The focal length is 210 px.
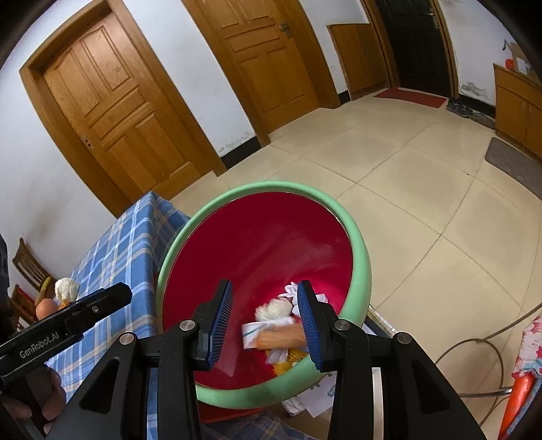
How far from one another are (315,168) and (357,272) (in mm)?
1164

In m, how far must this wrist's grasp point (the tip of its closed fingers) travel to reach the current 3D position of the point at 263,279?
0.25

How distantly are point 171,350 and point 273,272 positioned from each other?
31.7cm

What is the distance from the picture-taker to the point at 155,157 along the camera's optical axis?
4.923 ft

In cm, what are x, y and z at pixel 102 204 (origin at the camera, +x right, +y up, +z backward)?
(-128.5, 21.3, -126.1)

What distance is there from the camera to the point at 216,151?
152.5 cm

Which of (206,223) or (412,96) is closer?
(206,223)

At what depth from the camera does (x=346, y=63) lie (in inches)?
58.43

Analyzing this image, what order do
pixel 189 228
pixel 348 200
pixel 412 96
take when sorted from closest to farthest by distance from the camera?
pixel 189 228 < pixel 348 200 < pixel 412 96

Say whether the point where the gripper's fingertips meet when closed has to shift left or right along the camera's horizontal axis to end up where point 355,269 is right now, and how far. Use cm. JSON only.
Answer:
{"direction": "right", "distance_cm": 6.2}

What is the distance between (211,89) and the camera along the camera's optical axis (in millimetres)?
1225

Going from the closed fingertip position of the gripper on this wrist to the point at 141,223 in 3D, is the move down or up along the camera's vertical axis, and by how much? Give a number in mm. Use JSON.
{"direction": "up", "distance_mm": 51}

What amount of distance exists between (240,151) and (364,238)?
1.24m

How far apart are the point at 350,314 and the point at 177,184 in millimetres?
1861

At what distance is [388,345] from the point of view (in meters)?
0.06

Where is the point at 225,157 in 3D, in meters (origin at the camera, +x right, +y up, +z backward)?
(-0.329, 0.597, -1.584)

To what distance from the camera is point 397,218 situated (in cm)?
74.4

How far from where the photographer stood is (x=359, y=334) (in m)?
0.07

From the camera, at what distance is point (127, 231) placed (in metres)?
0.33

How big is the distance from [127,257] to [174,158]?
5.199 feet

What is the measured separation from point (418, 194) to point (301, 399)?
0.92 meters

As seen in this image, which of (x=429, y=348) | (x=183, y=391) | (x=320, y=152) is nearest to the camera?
(x=183, y=391)

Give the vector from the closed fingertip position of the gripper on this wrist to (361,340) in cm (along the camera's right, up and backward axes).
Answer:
(3.4, -0.4, 6.4)

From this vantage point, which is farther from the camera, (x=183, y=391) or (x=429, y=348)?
(x=429, y=348)

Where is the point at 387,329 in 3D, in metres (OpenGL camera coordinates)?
(0.209, -0.170, -0.291)

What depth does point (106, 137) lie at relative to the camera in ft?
3.93

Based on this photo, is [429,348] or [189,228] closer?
[189,228]
